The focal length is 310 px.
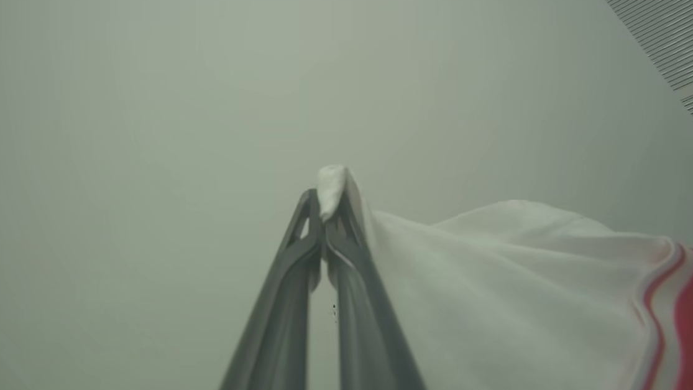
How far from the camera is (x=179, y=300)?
388 millimetres

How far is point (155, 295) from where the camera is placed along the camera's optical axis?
1.254 feet

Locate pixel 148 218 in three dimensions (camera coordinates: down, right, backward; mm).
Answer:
(31, -257, -387)

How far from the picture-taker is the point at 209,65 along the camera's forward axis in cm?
42.0

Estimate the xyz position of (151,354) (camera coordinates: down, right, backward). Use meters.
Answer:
(0.204, -0.249, -0.386)

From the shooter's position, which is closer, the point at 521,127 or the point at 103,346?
the point at 103,346

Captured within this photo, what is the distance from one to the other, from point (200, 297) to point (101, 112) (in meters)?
0.285

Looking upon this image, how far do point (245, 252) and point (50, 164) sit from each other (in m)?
0.285

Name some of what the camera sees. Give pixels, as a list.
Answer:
- slatted vent (675, 17)
- garment (501, 303)

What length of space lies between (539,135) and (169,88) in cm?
57.4

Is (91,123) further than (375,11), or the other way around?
(375,11)

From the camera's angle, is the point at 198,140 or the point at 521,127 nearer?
the point at 198,140

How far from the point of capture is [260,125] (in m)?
0.419

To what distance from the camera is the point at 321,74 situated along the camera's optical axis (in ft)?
1.459

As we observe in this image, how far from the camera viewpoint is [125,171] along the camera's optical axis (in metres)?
0.388

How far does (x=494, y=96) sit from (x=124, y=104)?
55.3 centimetres

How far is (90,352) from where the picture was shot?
37.7cm

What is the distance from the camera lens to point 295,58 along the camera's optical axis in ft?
1.444
